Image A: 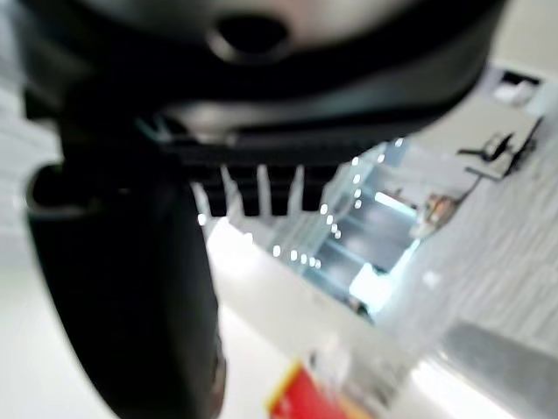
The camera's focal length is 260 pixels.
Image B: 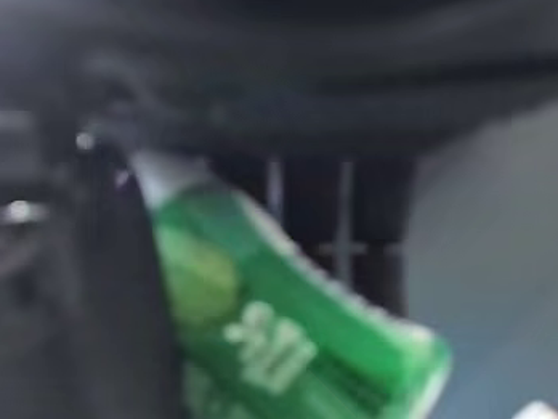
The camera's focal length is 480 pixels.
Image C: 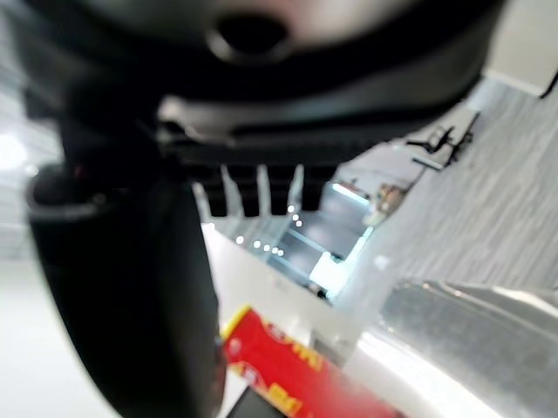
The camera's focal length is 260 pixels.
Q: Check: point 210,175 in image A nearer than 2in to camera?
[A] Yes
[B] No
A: [B] No
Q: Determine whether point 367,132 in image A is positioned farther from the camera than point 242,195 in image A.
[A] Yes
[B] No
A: [B] No
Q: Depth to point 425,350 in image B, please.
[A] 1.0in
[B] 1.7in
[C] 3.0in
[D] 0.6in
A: [C] 3.0in
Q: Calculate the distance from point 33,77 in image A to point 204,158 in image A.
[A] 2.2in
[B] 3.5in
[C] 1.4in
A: [C] 1.4in
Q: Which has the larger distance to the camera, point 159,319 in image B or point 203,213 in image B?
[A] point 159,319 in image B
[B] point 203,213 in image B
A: [B] point 203,213 in image B
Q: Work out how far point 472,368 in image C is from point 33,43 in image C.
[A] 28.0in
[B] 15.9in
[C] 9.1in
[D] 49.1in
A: [B] 15.9in
